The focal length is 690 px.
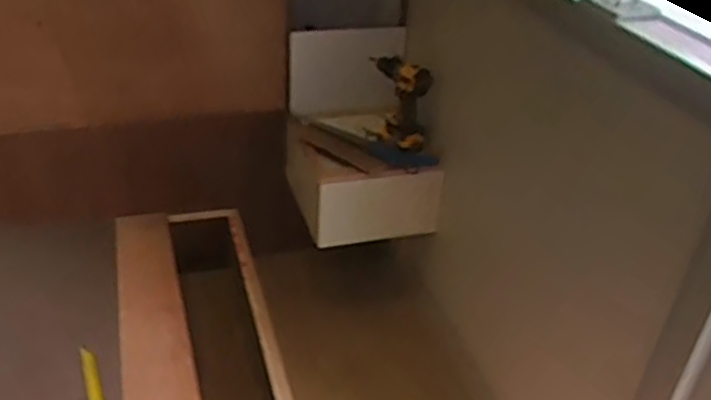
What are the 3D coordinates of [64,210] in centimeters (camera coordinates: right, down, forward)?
(-80.6, 2.9, 191.4)

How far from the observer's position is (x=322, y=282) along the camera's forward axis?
6.437 ft

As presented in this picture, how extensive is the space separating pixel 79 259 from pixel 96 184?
22.3 centimetres

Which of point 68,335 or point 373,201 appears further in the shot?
point 373,201

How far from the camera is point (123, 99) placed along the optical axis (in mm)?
1839

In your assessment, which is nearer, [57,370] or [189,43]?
[57,370]

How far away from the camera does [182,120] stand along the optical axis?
6.145ft

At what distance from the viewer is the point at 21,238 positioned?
6.224 ft

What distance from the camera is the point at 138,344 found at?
153.4 centimetres

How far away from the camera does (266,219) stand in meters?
1.95

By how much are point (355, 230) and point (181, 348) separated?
1.647 feet

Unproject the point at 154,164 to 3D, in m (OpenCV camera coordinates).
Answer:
(-0.557, -0.098, 1.920)

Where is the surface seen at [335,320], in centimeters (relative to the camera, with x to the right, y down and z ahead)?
(-5.8, 34.6, 197.8)

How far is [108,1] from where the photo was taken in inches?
68.38

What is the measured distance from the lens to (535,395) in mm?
1598

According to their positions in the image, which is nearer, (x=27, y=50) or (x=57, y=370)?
(x=57, y=370)

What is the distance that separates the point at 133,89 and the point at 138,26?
167mm

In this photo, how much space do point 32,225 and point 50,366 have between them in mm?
580

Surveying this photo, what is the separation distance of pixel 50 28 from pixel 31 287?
0.70 m

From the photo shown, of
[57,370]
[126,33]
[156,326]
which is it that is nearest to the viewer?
[57,370]

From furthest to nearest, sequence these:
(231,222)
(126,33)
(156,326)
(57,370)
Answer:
(231,222), (126,33), (156,326), (57,370)

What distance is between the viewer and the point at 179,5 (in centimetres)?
174.9

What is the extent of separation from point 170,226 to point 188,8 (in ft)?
1.94
